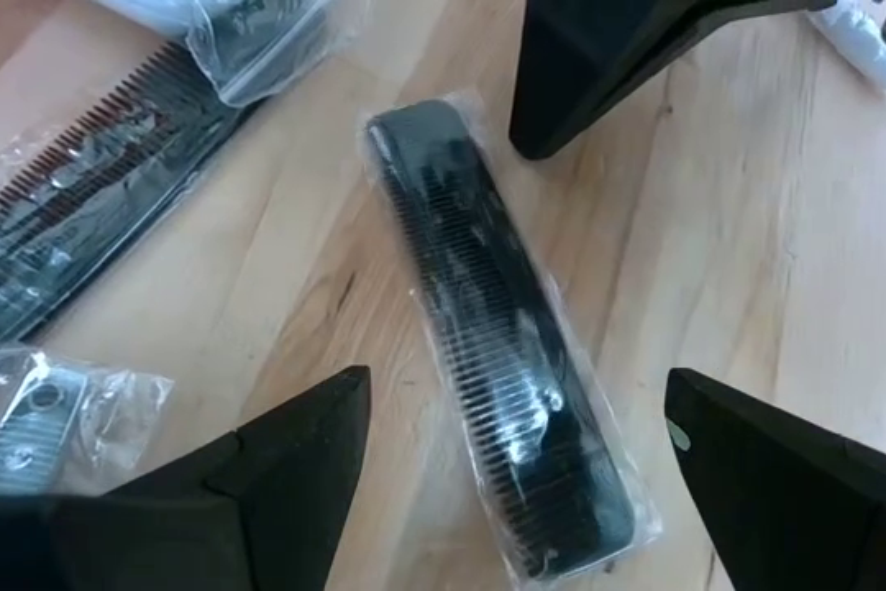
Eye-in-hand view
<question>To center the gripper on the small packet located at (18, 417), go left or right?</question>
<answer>Left!</answer>
